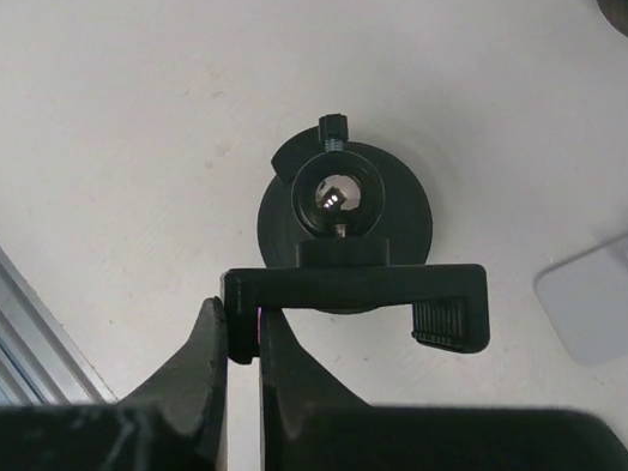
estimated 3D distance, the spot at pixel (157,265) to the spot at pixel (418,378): 8 inches
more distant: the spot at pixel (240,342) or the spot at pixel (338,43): The spot at pixel (338,43)
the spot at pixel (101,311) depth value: 16 inches
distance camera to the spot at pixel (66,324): 16 inches
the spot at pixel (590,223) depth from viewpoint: 14 inches
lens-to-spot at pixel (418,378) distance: 15 inches
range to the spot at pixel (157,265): 15 inches
